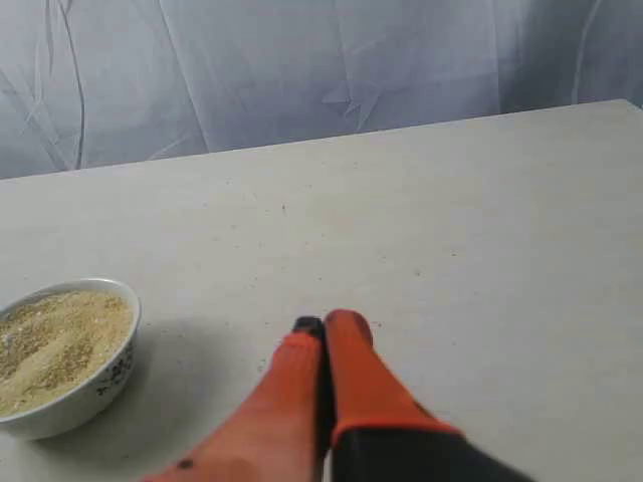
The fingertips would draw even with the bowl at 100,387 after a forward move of 6.3 in.
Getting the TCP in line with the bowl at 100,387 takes 5.4 in left and 5.3 in down.
